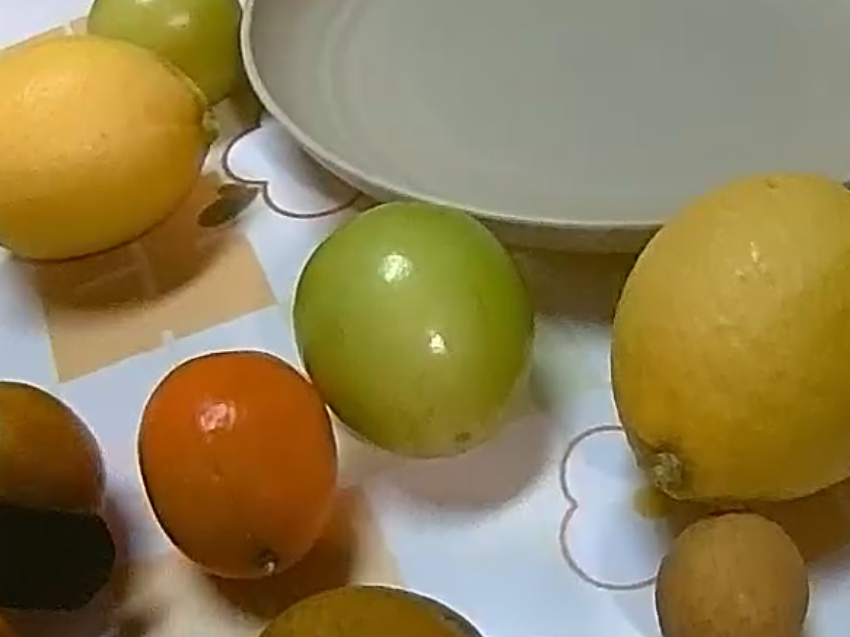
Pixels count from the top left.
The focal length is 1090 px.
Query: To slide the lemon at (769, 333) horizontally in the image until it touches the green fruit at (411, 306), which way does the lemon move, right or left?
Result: left
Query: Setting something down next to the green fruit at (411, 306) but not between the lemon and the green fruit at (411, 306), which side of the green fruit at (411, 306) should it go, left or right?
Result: left
